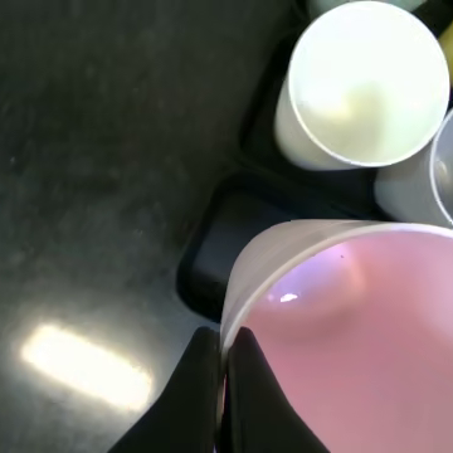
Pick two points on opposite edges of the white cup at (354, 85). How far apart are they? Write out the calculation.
Actual size ≈ 8.2 cm
Opposite edges: (283, 85), (448, 85)
Apparent size = 448 - 283 = 165 px
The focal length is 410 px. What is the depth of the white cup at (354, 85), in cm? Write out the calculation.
Distance from the camera = focal length * actual size / apparent size = 410 * 8.2 / 165 = 20.4 cm
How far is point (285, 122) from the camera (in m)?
0.22
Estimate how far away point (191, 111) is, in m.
0.28
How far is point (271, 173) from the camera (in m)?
0.27
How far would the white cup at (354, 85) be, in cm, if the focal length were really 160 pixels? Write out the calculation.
Distance from the camera = focal length * actual size / apparent size = 160 * 8.2 / 165 = 8.0 cm
